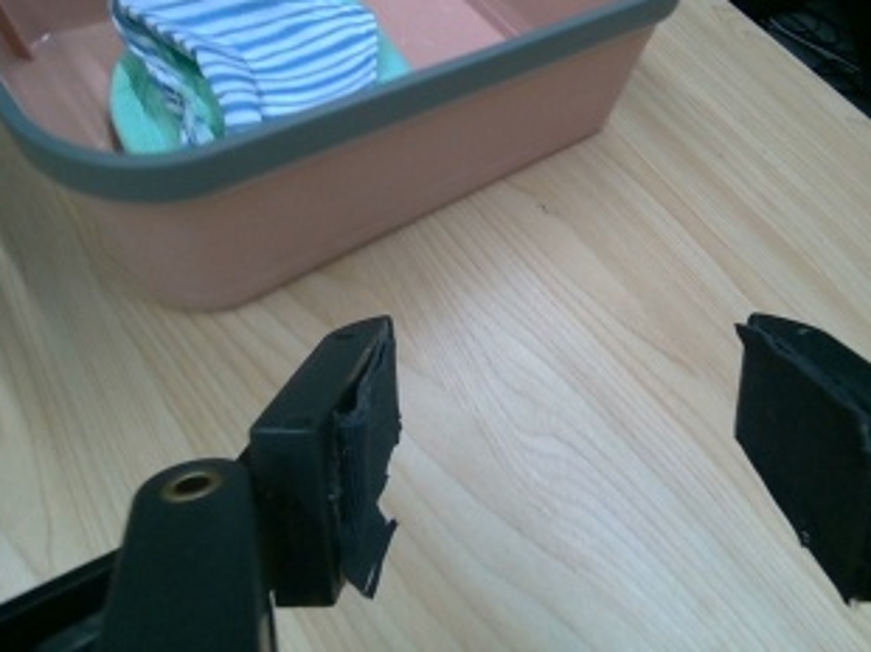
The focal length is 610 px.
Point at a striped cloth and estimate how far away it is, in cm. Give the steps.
Pixel: (279, 43)
Edges: (148, 67), (376, 63)
Size in the image = sqrt((376 - 148)^2 + (67 - 63)^2) = 228 px
Real size ≈ 9.4 cm
Depth = focal length * real size / size in the image = 610 * 9.4 / 228 = 25.1 cm
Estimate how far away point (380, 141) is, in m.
0.209
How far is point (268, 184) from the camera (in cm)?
18.8
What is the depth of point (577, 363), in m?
0.257
